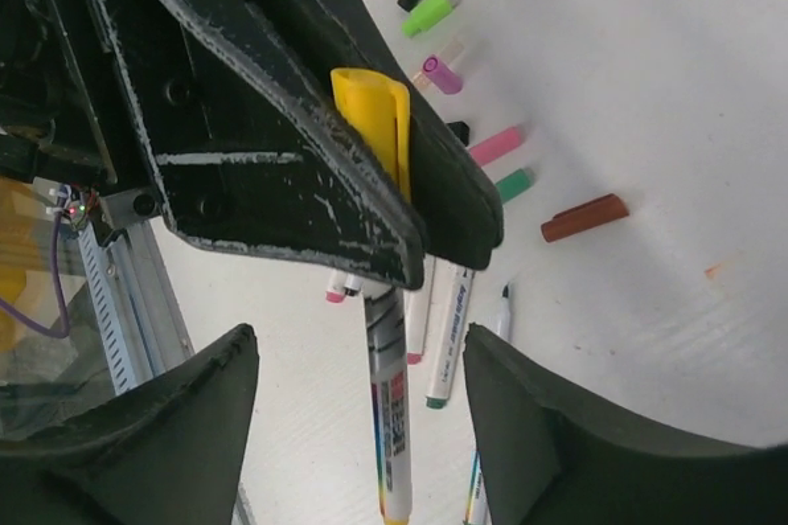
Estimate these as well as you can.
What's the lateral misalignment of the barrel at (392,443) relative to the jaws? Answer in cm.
0.8 to the right

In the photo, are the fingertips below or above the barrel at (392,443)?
above

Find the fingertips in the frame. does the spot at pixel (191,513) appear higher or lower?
lower

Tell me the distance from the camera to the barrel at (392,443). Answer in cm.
13.7

